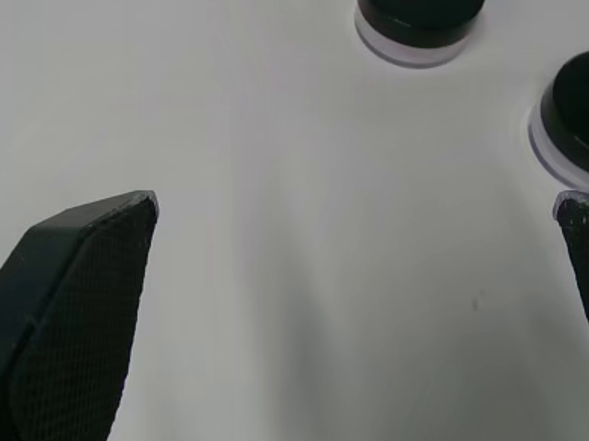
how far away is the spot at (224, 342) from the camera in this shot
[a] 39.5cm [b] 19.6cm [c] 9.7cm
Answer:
b
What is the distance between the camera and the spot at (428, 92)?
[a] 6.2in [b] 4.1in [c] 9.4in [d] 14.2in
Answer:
c
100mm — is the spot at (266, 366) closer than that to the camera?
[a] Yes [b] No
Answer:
b
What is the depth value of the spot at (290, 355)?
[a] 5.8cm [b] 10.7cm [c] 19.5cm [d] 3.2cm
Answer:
c
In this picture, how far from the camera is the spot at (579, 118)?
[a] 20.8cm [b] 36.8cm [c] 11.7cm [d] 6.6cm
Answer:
a
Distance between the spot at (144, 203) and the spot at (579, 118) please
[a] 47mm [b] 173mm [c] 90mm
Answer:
b
